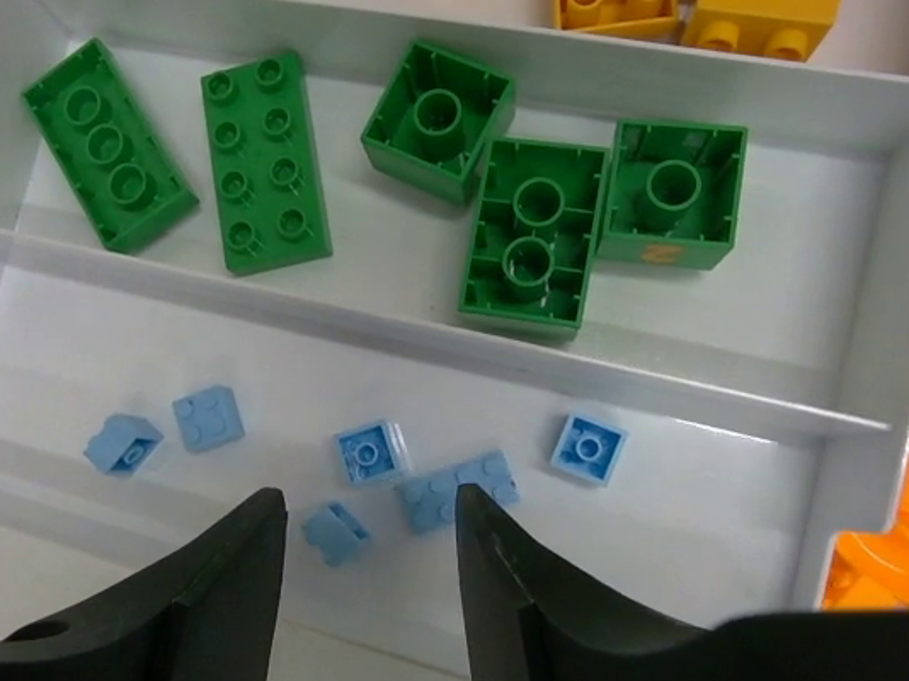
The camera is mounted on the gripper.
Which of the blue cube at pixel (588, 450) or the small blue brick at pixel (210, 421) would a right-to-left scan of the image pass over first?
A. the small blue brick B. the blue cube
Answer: B.
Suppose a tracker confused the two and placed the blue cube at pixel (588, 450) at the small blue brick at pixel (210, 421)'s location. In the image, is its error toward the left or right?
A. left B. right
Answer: A.
